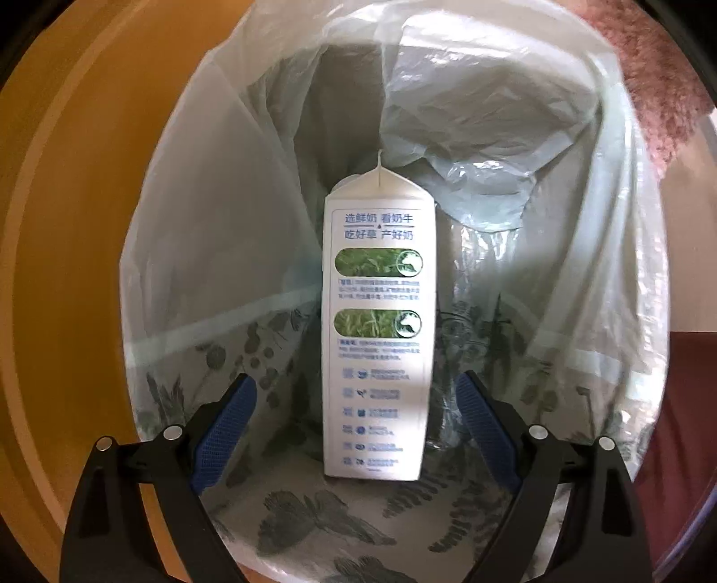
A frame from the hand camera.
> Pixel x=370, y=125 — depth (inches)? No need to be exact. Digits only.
5
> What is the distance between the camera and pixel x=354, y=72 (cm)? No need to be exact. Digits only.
10
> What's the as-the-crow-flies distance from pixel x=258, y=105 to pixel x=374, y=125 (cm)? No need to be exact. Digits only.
7
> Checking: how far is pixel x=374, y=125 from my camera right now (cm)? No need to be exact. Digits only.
13
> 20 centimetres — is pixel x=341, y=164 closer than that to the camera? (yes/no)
Yes.
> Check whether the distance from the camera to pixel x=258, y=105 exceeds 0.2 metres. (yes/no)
No.
